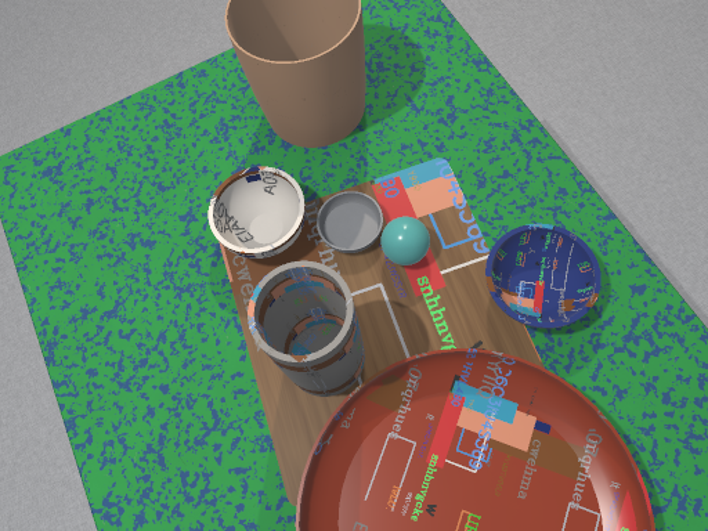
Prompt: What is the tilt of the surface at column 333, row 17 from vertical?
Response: 3 degrees

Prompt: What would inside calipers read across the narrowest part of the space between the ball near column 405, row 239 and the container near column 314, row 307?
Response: 6.5 centimetres

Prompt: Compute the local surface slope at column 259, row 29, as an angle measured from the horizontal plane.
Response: 87 degrees

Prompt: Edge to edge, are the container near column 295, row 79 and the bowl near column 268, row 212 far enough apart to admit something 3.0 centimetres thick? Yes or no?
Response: Yes

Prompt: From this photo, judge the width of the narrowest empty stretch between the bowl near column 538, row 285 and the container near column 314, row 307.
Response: 11.1 centimetres

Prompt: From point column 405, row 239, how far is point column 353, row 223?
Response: 7.1 centimetres

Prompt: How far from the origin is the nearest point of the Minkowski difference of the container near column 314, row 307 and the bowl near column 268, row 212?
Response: 6.0 centimetres

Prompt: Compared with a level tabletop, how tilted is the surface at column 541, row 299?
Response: 0 degrees

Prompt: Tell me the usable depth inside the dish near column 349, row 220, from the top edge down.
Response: 1.2 centimetres

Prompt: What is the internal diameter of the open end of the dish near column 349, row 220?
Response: 5.7 centimetres

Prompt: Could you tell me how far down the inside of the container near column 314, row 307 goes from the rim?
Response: 12.2 centimetres

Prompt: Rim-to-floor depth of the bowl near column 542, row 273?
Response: 2.6 centimetres

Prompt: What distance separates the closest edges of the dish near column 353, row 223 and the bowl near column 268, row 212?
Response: 1.2 centimetres

